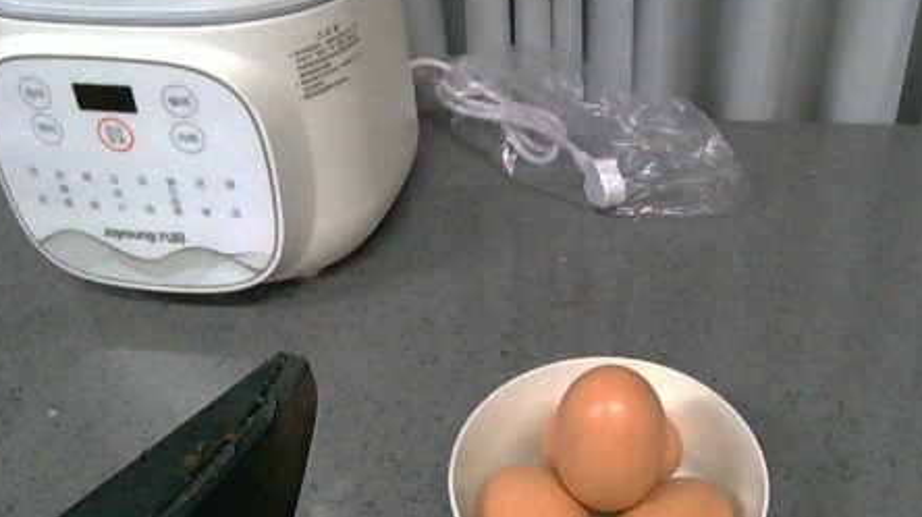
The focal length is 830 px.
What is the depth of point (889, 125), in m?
0.671
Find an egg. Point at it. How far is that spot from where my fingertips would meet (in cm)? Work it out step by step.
Where the fingertips would meet: at (632, 381), depth ≈ 10.0 cm
Egg: at (609, 437), depth ≈ 29.2 cm
Forward = object depth - fingertip depth = 29.2 - 10.0 = 19.2 cm
Right of the fingertips ≈ 0.7 cm
Down from the fingertips ≈ 6.3 cm
Distance = sqrt(forward^2 + right^2 + down^2) = sqrt(19.2^2 + 0.7^2 + 6.3^2) = 20.2 cm
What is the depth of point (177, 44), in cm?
37.5
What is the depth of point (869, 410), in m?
0.400
